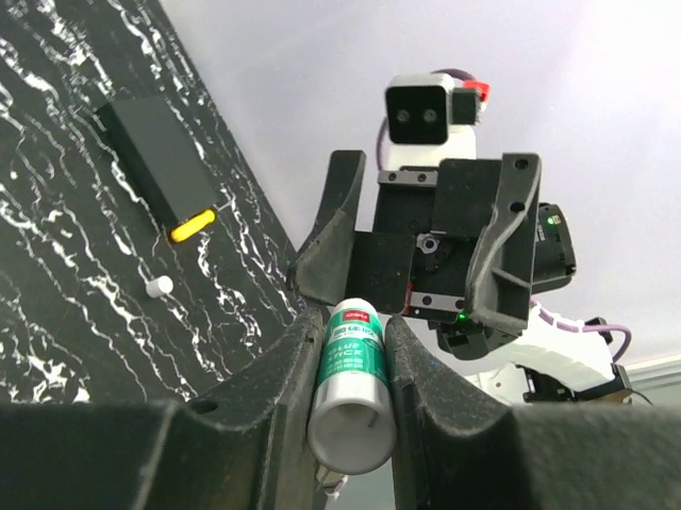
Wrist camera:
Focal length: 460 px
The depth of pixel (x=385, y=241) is 28.6 centimetres.
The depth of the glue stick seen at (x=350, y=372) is 10.9 centimetres.
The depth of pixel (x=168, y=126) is 62.6 centimetres.
